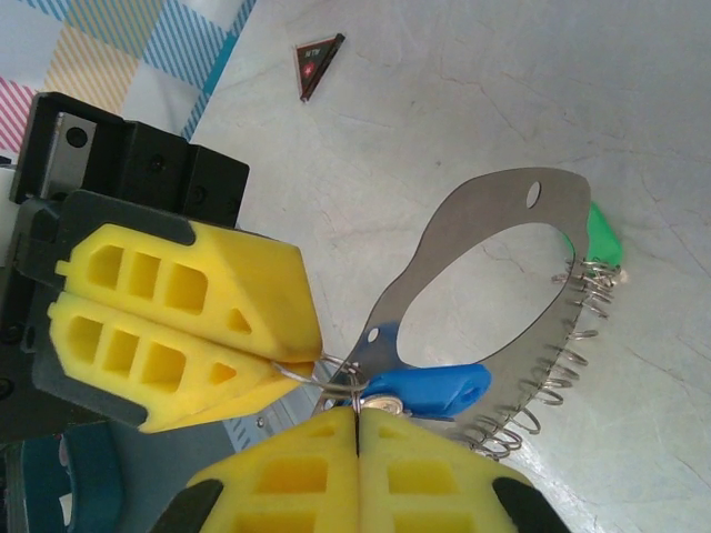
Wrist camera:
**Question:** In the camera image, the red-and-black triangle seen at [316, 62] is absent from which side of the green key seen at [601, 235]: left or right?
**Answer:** right

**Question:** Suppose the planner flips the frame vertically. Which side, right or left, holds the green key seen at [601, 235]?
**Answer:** right

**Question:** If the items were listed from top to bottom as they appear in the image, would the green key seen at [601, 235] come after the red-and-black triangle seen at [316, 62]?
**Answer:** yes

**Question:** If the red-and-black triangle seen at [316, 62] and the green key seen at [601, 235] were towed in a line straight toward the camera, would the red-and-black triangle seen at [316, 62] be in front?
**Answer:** no

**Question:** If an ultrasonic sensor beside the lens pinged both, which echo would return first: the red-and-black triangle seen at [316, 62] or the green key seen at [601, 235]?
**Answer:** the green key

